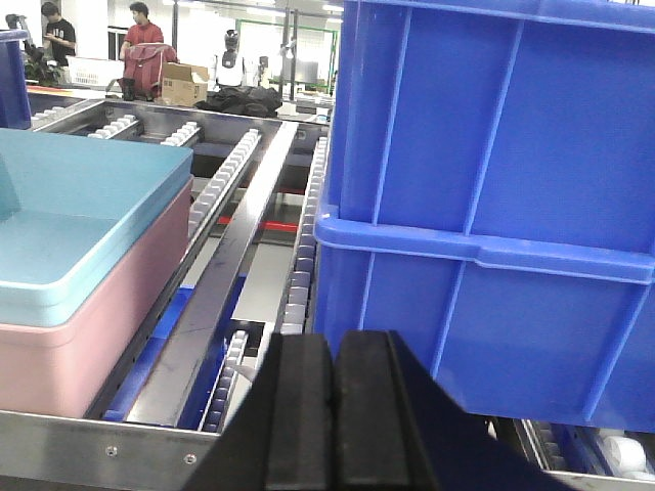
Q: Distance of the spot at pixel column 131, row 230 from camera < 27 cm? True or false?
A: False.
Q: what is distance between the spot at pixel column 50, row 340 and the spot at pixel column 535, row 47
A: 34.9 cm.
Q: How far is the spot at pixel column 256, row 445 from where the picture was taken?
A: 7.9 cm.
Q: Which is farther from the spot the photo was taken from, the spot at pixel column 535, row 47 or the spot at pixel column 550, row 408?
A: The spot at pixel column 550, row 408.
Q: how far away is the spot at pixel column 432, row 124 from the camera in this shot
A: 33.1 cm.
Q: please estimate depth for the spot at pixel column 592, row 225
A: 35.7 cm.
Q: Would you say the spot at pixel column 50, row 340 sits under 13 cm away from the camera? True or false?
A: False.
